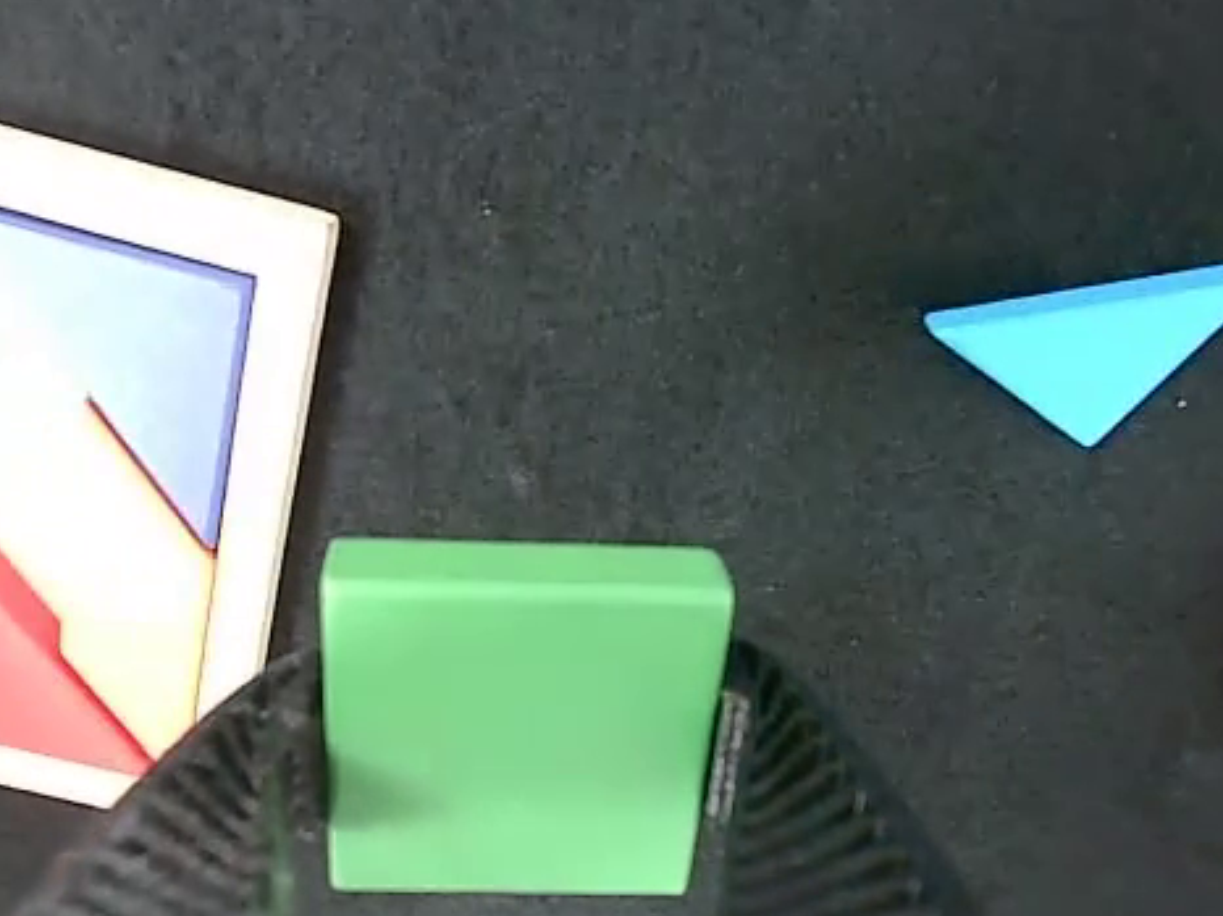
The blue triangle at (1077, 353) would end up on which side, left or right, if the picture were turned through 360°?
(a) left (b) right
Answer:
(b)
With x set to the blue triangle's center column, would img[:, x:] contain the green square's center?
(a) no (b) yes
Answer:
(a)
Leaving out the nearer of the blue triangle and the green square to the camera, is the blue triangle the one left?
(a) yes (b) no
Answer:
(a)
